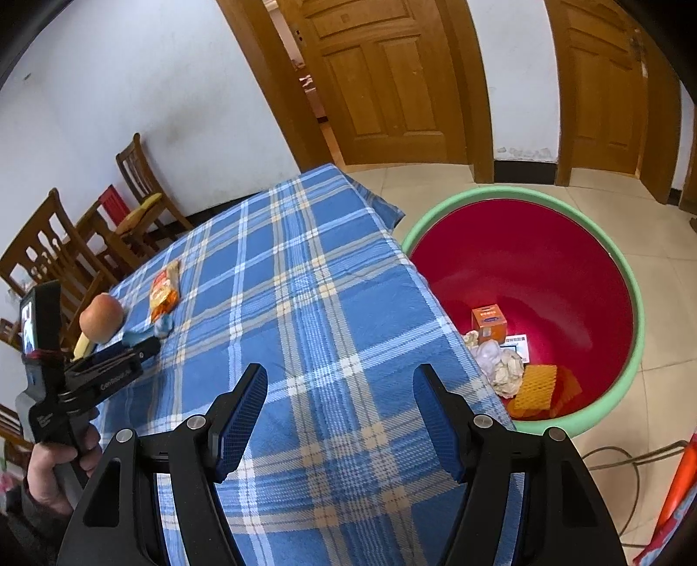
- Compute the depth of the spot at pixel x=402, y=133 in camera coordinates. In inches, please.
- I'd say 50.1 inches.
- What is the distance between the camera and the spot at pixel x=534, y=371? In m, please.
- The depth is 0.313 meters.
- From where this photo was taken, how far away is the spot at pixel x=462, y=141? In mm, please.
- About 1133 millimeters from the camera.
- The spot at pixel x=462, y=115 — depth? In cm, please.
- That's 101.1 centimeters.
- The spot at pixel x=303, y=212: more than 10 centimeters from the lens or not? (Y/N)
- Y
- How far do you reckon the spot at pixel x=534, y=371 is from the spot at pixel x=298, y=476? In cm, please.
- Just about 36.1 centimeters.
